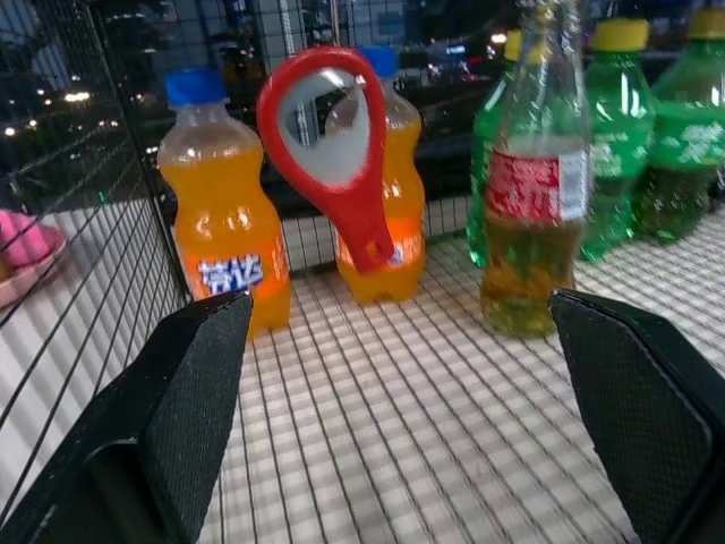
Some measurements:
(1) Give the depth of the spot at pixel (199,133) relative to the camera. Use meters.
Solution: 0.248 meters
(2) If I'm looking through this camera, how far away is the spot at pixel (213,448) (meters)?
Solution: 0.076 meters
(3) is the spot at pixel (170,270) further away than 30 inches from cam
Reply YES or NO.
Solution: NO
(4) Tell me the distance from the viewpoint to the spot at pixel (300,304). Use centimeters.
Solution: 33.2 centimeters
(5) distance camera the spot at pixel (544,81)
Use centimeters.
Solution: 22.7 centimeters
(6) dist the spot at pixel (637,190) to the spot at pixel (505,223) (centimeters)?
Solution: 17.7 centimeters
